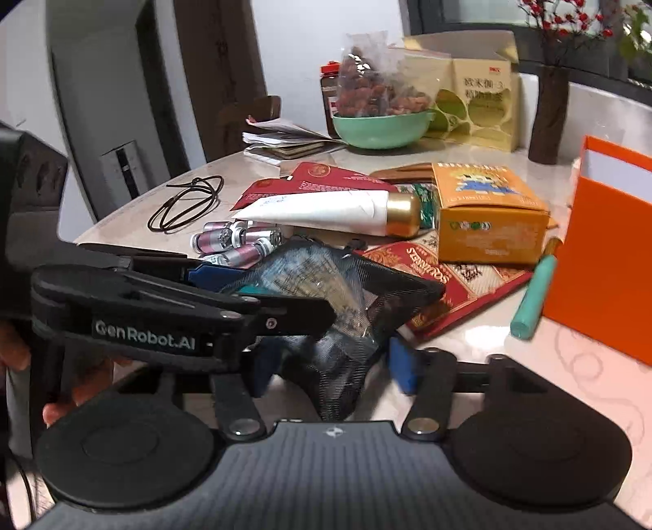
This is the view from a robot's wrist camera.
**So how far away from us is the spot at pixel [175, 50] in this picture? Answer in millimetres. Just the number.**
1384

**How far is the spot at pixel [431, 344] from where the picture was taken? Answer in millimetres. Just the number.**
167

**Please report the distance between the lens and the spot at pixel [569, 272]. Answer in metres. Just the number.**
0.137

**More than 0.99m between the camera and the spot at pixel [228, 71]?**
Yes.

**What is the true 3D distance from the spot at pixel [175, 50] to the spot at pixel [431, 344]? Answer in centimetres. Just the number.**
213.6

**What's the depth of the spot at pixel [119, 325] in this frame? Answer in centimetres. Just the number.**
7.8

